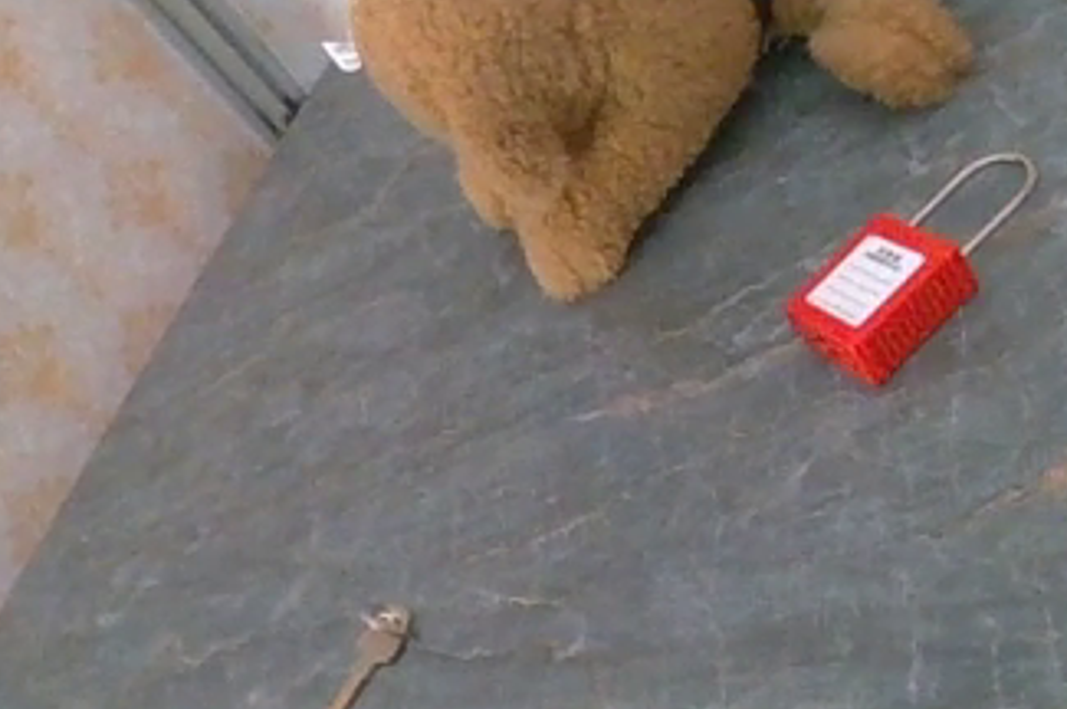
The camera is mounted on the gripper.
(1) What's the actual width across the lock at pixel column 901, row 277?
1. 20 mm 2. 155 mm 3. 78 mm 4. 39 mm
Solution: 4.
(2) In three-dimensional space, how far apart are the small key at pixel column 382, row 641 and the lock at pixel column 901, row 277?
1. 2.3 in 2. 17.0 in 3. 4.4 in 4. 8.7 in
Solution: 4.
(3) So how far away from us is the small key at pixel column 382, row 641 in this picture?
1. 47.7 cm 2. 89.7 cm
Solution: 1.
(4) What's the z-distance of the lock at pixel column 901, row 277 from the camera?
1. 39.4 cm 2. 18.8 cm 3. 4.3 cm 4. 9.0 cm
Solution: 1.
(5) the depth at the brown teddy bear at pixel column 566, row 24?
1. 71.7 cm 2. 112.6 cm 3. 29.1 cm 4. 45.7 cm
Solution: 4.
